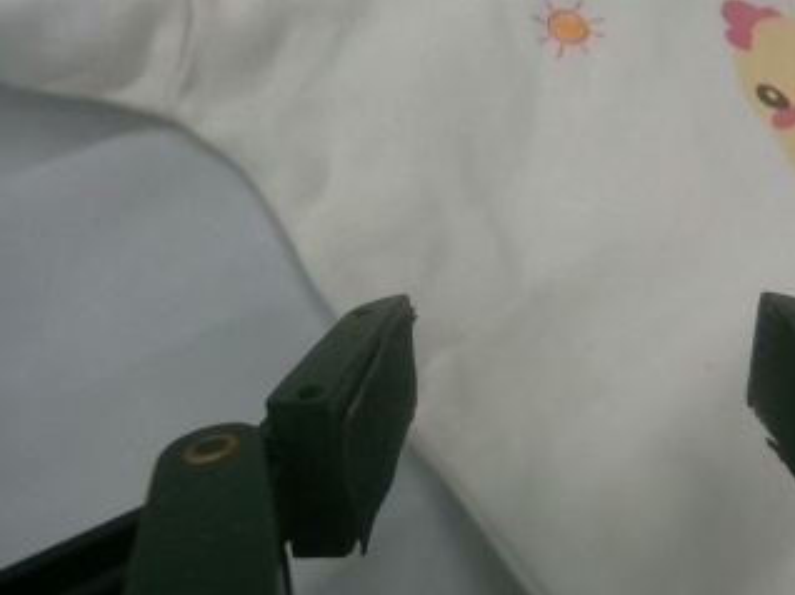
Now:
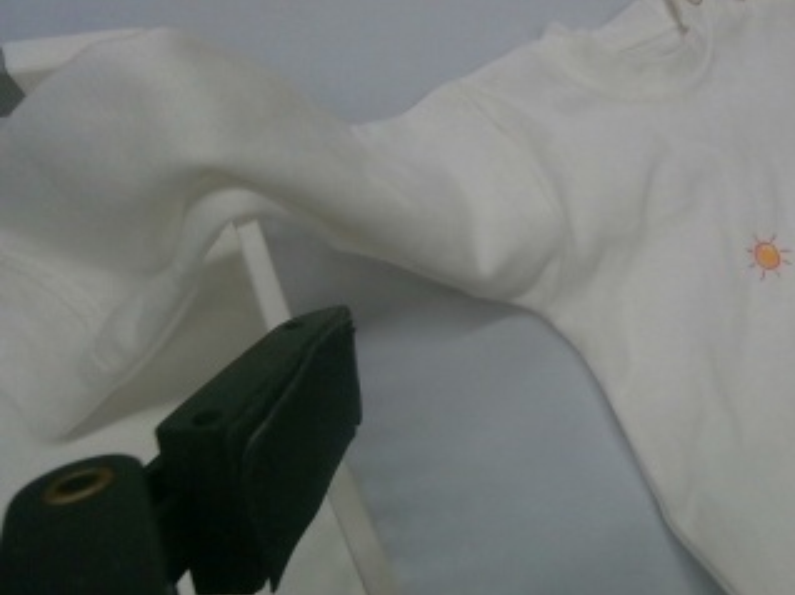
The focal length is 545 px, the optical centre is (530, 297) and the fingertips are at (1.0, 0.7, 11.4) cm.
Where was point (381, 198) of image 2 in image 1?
out of view
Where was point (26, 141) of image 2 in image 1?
out of view
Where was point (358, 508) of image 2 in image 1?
out of view
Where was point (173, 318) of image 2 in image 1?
out of view
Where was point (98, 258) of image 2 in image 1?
out of view
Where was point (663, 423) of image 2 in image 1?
[378, 256]
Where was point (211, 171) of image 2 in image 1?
out of view
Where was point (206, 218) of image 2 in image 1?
out of view
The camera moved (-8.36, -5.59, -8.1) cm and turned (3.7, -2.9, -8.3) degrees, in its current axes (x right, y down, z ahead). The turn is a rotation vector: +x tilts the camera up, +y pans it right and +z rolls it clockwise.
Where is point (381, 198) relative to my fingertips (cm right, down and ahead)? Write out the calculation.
Match in image 1: out of view, so can't triangulate
Depth ≈ 16.6 cm
Right of the camera = (x - centre x) · depth / focal length = (381 - 530) · 16.6 / 545 = -4.5 cm
Down from the camera = (y - centre y) · depth / focal length = (198 - 297) · 16.6 / 545 = -3.0 cm
Offset = (right, down, depth) - fingertips = (-4.5, -3.0, 16.6) - (1.0, 0.7, 11.4) = (-5.5, -3.7, 5.2) cm
Would closing now pinch that exact spot? no
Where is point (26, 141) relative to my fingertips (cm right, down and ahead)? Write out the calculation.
Match in image 1: out of view, so can't triangulate
Depth ≈ 15.0 cm
Right of the camera ≈ -14.0 cm
Down from the camera ≈ -4.4 cm
Offset = (right, down, depth) - fingertips = (-14.0, -4.4, 15.0) - (1.0, 0.7, 11.4) = (-15.0, -5.1, 3.6) cm
Would closing now pinch that exact spot? no
